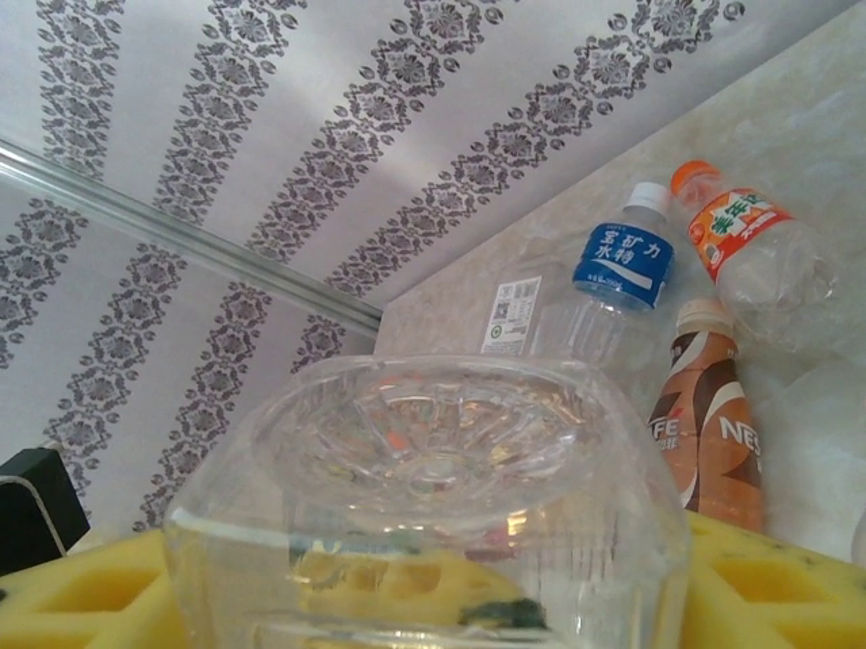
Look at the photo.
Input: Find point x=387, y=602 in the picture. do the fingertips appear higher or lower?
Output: Higher.
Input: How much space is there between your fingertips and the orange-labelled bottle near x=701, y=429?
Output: Approximately 232 millimeters.
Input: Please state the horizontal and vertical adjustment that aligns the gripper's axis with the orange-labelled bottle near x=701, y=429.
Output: Right: 141 millimeters and down: 95 millimeters.
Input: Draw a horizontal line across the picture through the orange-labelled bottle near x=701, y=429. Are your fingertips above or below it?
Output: Below.
